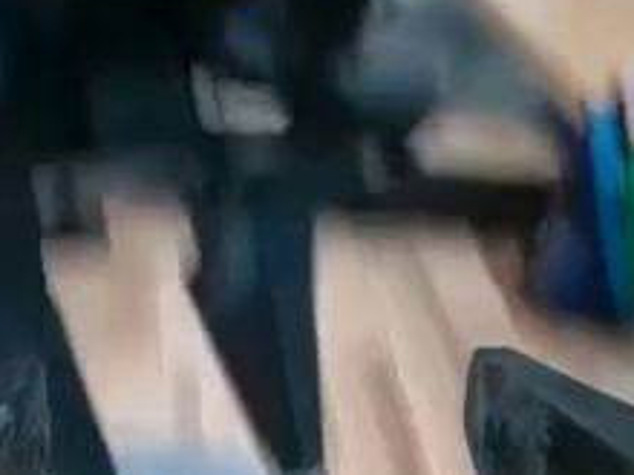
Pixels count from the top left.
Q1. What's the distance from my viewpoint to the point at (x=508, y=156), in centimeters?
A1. The depth is 77.0 cm.

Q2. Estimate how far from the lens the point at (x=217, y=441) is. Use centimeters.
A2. Maybe 45.4 cm.

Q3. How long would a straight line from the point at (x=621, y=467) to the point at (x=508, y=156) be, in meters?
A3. I'd say 0.705 m.

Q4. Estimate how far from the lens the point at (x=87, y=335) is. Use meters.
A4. I'd estimate 0.497 m.

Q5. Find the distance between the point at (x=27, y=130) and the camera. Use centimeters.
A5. 18.0 cm, roughly.

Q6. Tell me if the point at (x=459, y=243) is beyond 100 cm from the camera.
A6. No.

